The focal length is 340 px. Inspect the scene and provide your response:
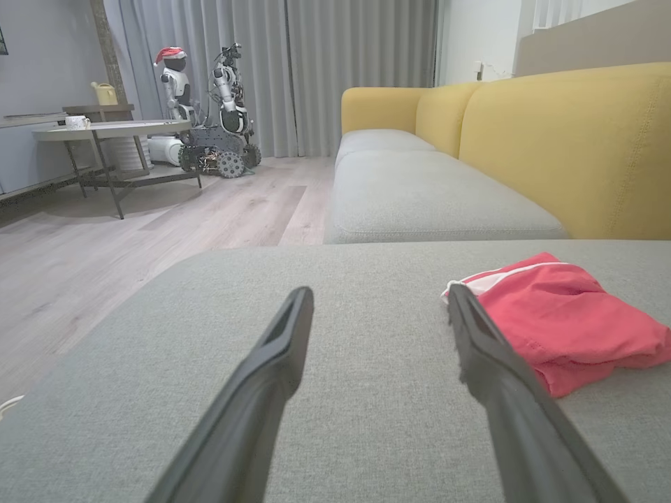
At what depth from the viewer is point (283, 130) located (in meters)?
3.719

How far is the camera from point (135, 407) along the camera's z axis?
28.5cm

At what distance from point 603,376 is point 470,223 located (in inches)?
20.18

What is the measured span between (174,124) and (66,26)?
1.528 metres

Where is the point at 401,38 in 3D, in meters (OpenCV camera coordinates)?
(0.648, -2.097, 3.351)

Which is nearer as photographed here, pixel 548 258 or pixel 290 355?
pixel 290 355

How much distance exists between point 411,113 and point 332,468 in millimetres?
2889

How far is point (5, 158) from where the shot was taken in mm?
1880

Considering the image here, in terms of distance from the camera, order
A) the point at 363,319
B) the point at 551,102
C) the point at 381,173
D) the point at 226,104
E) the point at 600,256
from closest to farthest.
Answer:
the point at 363,319 < the point at 600,256 < the point at 551,102 < the point at 381,173 < the point at 226,104

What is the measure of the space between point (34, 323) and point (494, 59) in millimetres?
2434

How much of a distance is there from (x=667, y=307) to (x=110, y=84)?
11.122ft

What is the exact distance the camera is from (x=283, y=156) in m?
3.788

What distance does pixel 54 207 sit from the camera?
2189 millimetres

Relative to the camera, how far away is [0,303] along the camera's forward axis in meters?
1.202

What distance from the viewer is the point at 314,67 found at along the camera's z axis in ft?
11.456

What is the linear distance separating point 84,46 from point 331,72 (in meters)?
2.042

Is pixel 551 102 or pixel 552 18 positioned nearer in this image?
pixel 551 102

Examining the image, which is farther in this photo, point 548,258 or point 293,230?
point 293,230

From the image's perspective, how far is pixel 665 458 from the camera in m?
0.200

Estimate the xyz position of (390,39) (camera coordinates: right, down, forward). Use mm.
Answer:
(539, -2081, 3362)

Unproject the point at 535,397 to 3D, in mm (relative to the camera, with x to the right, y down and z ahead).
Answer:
(37, 28, 59)

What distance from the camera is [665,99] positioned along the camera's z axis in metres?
0.567

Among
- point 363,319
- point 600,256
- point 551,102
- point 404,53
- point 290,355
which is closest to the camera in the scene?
point 290,355
